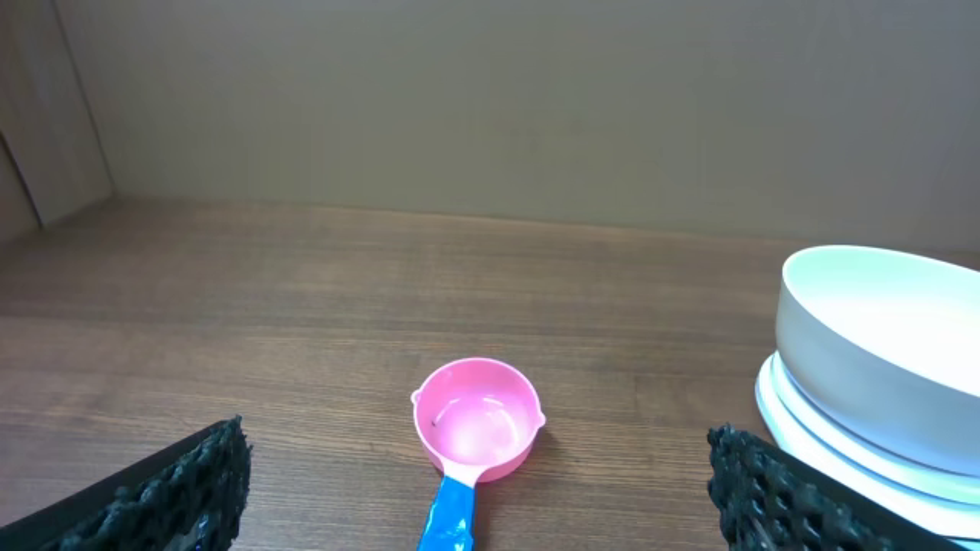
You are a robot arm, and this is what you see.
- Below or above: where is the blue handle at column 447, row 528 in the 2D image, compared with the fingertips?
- below
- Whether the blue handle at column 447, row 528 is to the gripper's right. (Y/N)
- N
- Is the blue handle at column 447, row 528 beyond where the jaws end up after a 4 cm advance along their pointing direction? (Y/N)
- Y
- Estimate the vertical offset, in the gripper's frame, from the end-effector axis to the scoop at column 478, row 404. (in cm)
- down: 15 cm
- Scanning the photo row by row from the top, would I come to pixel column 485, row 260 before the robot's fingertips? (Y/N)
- Y
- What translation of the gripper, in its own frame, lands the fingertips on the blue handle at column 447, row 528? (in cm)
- left: 2 cm / down: 14 cm / forward: 9 cm
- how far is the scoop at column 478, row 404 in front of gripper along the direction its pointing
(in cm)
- approx. 19 cm
